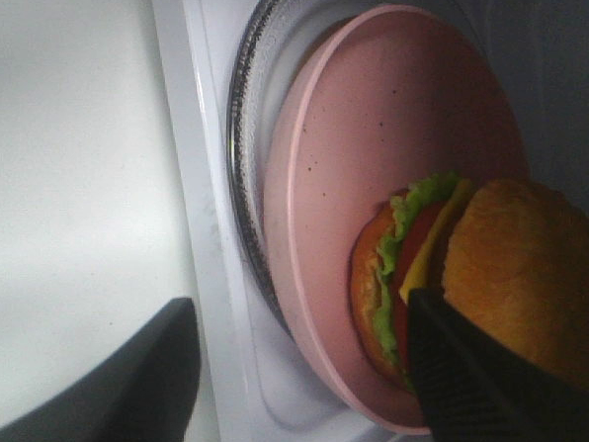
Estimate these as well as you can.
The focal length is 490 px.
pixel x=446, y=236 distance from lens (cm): 23
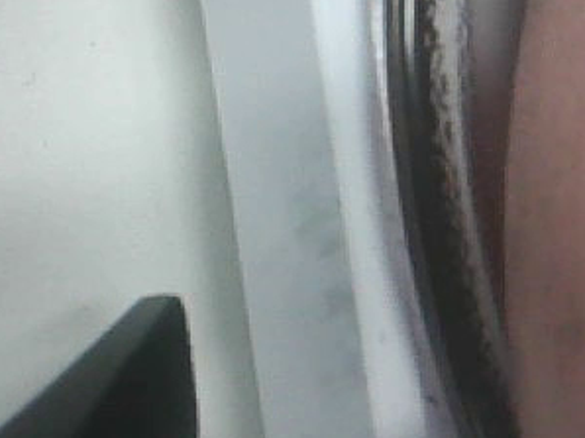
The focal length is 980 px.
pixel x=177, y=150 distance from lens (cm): 15
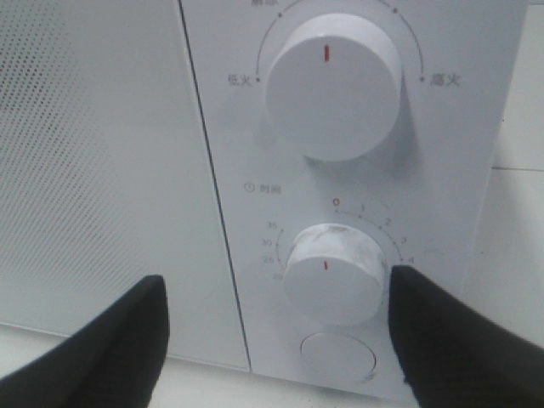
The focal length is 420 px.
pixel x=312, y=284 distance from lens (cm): 15
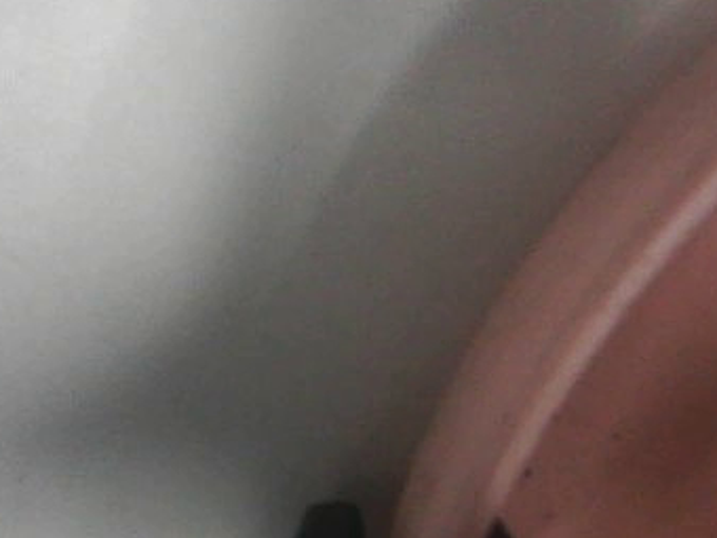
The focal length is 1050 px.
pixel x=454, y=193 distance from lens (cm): 11
